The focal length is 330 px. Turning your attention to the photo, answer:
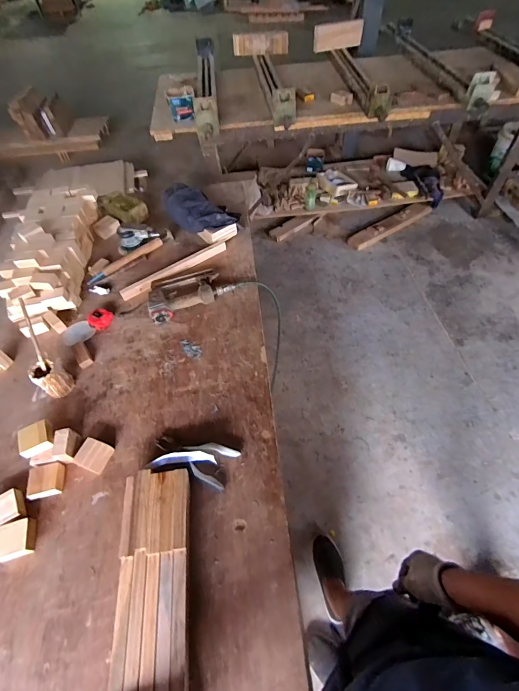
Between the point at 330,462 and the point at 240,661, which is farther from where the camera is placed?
the point at 330,462

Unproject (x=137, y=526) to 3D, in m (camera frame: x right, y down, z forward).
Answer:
(-0.238, 0.352, 0.640)

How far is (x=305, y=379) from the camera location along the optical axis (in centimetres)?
166.8

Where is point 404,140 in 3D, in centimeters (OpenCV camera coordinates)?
(104.4, -147.3, 236.1)

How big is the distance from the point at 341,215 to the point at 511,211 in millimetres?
943

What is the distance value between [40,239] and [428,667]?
1.285m

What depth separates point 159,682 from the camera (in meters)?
0.527

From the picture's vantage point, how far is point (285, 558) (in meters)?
0.634

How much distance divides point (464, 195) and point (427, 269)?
524 mm

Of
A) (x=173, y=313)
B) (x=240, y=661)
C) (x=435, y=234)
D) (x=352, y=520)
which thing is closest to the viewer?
(x=240, y=661)

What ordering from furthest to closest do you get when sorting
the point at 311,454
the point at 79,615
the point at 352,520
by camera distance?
the point at 311,454, the point at 352,520, the point at 79,615

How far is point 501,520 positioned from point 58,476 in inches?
59.86

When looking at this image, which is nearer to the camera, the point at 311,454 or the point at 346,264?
the point at 311,454

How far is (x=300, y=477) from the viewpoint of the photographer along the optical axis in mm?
1436

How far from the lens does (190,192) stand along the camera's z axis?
1170 millimetres

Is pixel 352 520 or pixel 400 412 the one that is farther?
pixel 400 412

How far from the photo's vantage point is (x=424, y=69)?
5.500ft

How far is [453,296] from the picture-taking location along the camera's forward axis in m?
1.807

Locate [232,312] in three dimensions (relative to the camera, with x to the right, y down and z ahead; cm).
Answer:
(-8.1, -10.0, 99.3)

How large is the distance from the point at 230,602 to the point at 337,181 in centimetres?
223.6

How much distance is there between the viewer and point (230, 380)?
0.861 m

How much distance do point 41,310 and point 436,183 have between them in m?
2.212

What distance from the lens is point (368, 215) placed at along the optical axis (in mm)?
2114
